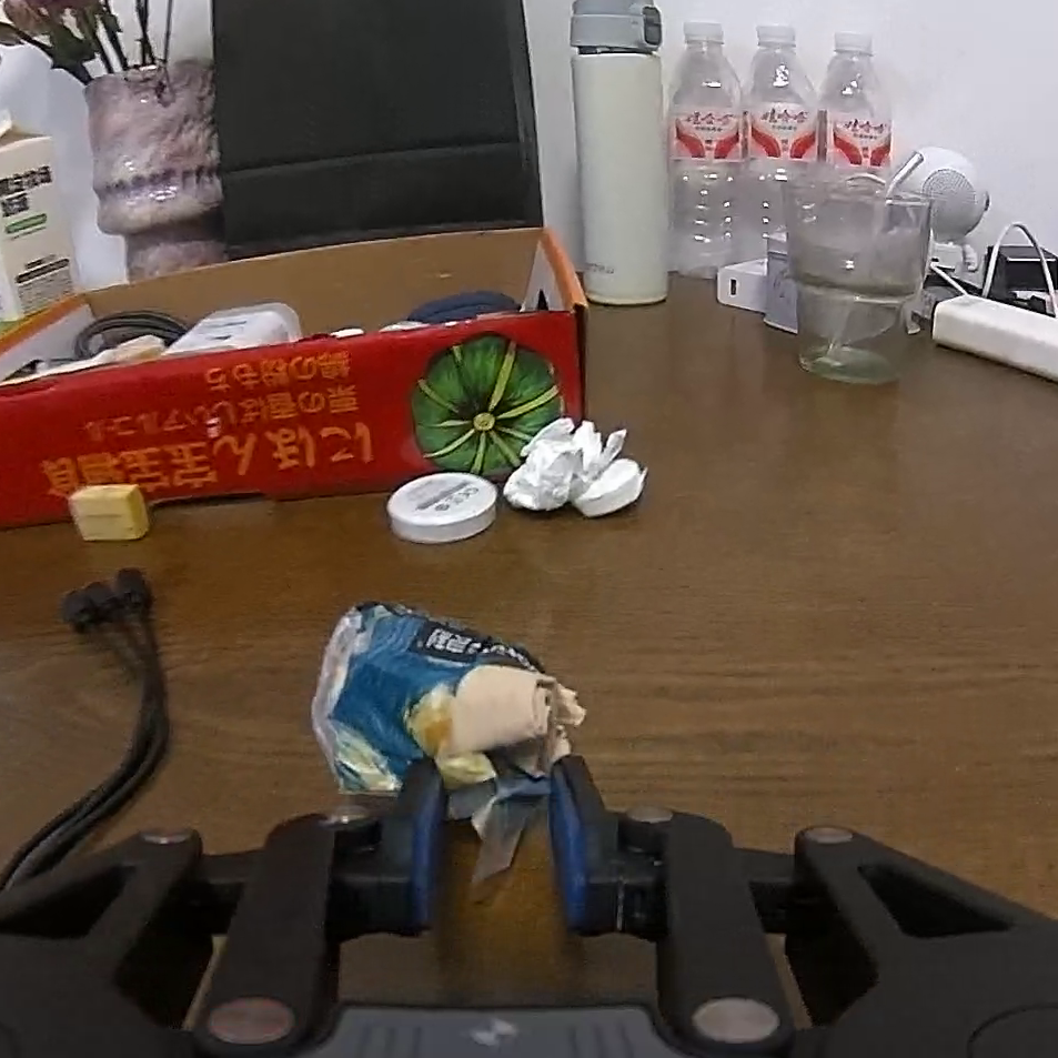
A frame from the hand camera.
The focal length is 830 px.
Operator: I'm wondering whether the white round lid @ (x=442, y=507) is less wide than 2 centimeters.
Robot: Nope
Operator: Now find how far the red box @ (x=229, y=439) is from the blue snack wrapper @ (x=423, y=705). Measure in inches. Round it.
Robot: Just about 8 inches.
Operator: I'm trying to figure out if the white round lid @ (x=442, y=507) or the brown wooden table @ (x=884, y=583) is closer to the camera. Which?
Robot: Closer: the brown wooden table
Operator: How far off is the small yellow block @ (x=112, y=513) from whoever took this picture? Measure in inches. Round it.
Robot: Roughly 12 inches from the viewpoint.
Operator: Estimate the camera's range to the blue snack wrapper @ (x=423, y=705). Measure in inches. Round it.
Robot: Maybe 6 inches.
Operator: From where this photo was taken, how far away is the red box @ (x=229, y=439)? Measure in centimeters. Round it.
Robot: Somewhere near 32 centimeters.
